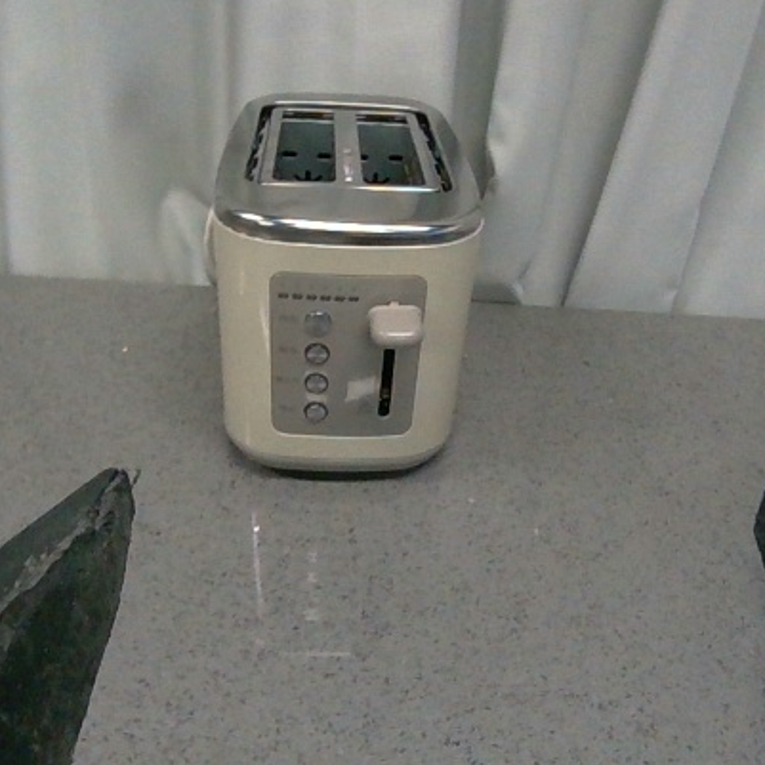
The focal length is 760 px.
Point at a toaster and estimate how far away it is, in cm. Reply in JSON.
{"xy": [317, 357], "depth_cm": 42.8}
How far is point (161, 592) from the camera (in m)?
0.412
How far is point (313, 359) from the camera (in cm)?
42.9
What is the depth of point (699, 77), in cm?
57.6
